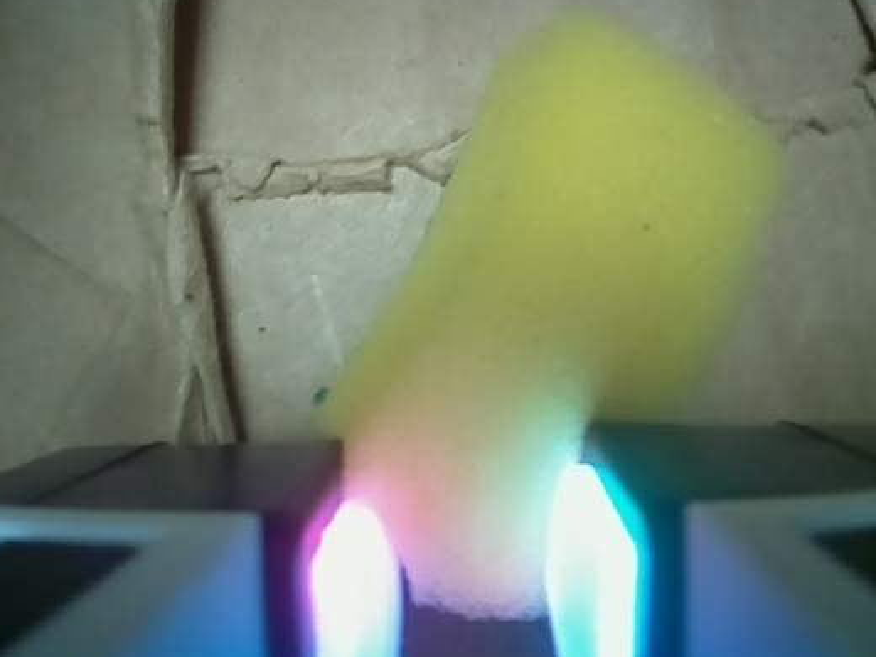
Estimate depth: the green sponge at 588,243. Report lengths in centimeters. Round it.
Approximately 8 centimeters
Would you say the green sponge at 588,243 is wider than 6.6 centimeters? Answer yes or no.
No
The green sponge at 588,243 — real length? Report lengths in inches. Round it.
Approximately 3 inches
